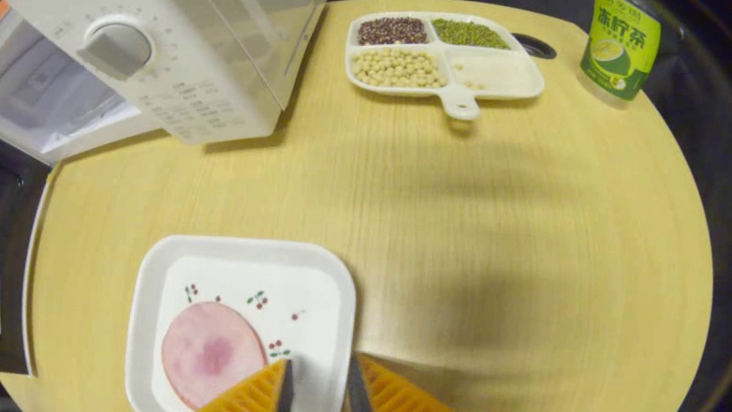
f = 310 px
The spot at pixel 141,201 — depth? 8.3 inches
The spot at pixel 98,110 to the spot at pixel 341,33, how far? 11.1 inches
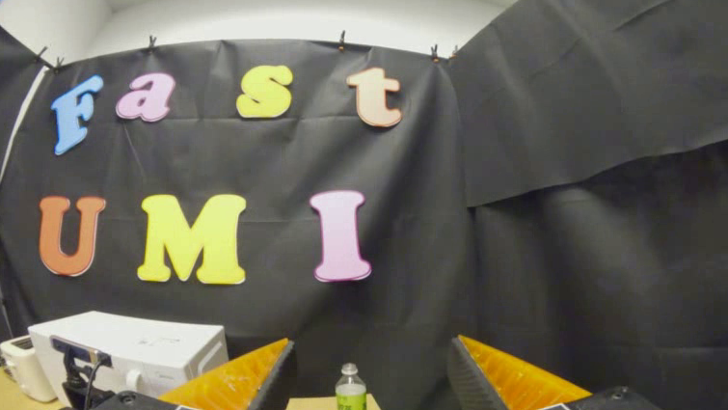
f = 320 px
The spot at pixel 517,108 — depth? 30.7 inches
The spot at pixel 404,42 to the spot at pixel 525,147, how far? 31.7 inches
